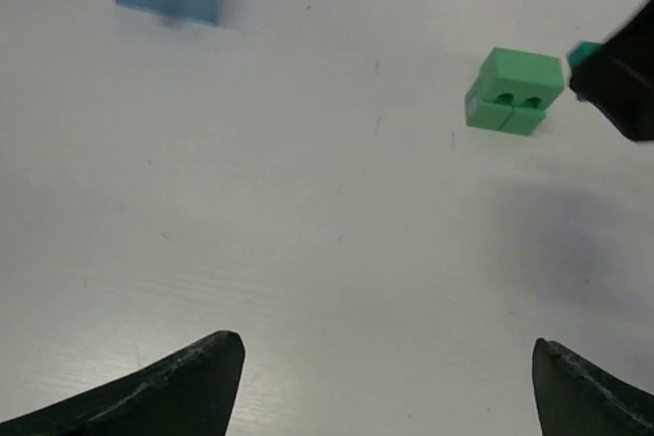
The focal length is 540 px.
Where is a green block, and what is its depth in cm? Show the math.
Pixel: (515, 89)
Opposite edges: (517, 107), (526, 52)
Apparent size = sqrt((526 - 517)**2 + (107 - 52)**2) = 56 px
Physical size ~ 4.2 cm
Depth = focal length * physical size / apparent size = 540 * 4.2 / 56 = 40.5 cm
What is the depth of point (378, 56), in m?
0.451
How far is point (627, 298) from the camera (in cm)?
45.1
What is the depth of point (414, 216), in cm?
41.5
